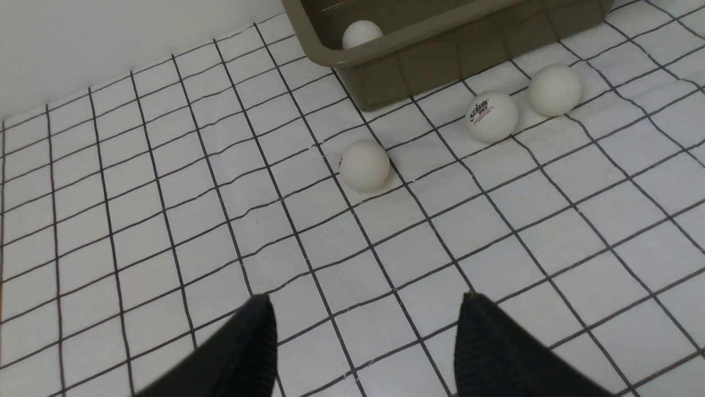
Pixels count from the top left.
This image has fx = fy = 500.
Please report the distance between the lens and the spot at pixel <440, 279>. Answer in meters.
The spot at pixel <440, 279> sits 0.349m from the camera.
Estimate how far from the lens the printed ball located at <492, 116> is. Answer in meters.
In camera coordinates, the printed ball located at <492, 116> has a depth of 0.379m.
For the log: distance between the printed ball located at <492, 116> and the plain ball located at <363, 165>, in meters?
The real-world distance between the printed ball located at <492, 116> and the plain ball located at <363, 165> is approximately 0.105m.
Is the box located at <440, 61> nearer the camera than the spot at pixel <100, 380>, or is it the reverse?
Of the two, the box located at <440, 61> and the spot at pixel <100, 380>, the one nearest the camera is the spot at pixel <100, 380>.
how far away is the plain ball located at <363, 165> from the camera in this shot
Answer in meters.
From the lens, the plain ball located at <363, 165> is about 0.376m away.
